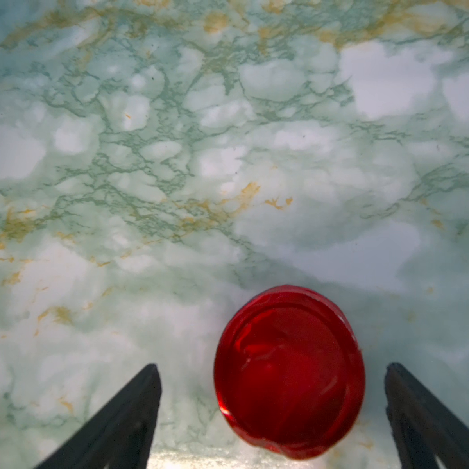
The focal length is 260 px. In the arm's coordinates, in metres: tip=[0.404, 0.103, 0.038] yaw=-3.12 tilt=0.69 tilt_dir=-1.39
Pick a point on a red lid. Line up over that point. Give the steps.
Red lid: pixel (289, 360)
Where the gripper would land: (268, 376)
Error right in the image ≈ 0.007 m
Error up in the image ≈ 0.006 m
Image right, in the arm's axes = (cos(yaw), sin(yaw)) = (cos(-3.12), sin(-3.12)) = (-1.000, -0.022)
Image up, in the arm's axes = (-sin(yaw), cos(yaw)) = (0.022, -1.000)
Move = error right * image right + error up * image up = 0.007 * (-1.000, -0.022) + 0.006 * (0.022, -1.000) = (-0.007, -0.006) m
Goal = tip + move = (0.404, 0.103) + (-0.007, -0.006) = (0.397, 0.097) m
Length of the move = sqrt((-0.007)^2 + (-0.006)^2) = 0.009 m
Lined up before moving (within 0.02 m)? 0.009 < 0.02, so yes
